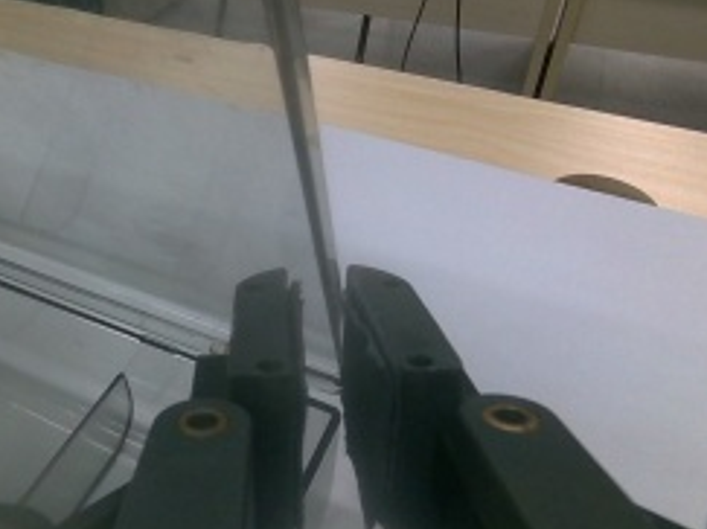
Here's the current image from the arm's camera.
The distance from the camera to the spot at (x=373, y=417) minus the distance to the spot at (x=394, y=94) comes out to -28.4 cm.
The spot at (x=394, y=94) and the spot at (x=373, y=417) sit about 30.7 cm from each other.
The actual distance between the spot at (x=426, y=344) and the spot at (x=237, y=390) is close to 2.4 cm.
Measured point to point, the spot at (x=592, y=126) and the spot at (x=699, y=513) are 22.4 cm apart.
